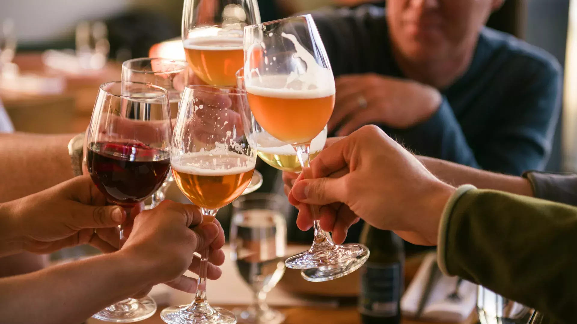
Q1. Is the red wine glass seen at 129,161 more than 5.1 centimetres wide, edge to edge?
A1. yes

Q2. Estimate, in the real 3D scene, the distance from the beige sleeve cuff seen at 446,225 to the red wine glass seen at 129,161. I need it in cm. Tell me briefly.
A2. Roughly 27.5 centimetres.

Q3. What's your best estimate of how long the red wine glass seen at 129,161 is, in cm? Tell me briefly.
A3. 20.6 centimetres.

